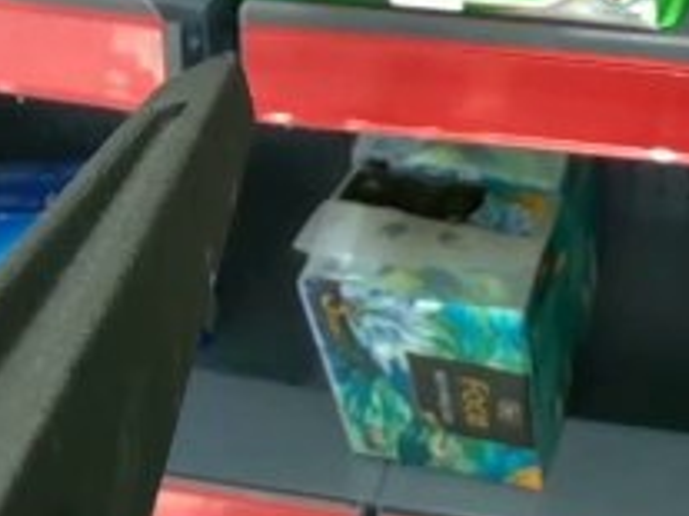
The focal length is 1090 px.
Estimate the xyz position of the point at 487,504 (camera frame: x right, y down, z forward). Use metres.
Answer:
(0.090, 0.151, 0.692)

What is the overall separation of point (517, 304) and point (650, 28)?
20.9cm

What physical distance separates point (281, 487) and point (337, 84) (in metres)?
0.35

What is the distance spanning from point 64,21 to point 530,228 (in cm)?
26.7

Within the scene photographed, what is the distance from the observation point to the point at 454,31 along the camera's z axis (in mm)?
411

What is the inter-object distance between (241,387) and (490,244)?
248 millimetres

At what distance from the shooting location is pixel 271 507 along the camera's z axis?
0.71m

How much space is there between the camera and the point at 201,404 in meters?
0.78

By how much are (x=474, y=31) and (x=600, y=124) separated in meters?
0.06

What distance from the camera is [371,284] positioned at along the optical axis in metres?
0.59

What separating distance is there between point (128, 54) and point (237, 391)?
367 mm

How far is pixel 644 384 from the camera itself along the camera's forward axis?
74.3 centimetres

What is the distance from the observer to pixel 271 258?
0.86 meters

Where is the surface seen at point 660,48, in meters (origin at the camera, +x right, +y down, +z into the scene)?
(0.116, -0.077, 0.392)

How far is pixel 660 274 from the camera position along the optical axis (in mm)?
804

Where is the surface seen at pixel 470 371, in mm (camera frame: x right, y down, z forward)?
(72, 63, 621)

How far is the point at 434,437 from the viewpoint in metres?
0.68

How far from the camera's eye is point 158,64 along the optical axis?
447 millimetres
